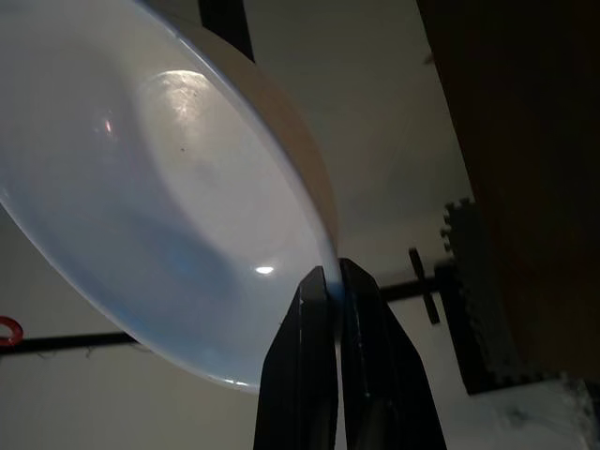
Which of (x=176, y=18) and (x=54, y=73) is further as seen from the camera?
(x=54, y=73)

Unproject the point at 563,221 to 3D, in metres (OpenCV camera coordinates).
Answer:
(0.225, -0.002, 0.325)

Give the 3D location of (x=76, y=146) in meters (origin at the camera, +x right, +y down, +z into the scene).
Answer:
(-0.096, -0.033, 0.160)

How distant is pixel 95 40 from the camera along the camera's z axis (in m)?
0.12

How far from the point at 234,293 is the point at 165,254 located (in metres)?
0.04

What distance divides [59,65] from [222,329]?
117 millimetres

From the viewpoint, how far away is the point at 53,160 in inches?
6.26

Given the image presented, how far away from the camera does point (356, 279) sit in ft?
0.29

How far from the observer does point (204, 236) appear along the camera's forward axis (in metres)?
0.17

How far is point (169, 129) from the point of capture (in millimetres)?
155

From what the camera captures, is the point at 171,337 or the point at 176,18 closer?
the point at 176,18

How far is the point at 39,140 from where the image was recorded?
15.3 centimetres

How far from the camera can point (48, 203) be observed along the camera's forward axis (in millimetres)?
163

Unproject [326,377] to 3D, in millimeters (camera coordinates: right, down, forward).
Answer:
(4, 27, 68)

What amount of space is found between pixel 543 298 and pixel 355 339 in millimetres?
383

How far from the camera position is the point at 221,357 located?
0.511ft

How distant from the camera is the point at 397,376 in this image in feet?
0.22

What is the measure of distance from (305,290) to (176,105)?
9.7cm

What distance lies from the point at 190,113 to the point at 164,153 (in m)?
0.03

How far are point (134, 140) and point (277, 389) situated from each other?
132mm

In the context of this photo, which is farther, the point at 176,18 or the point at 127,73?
the point at 127,73
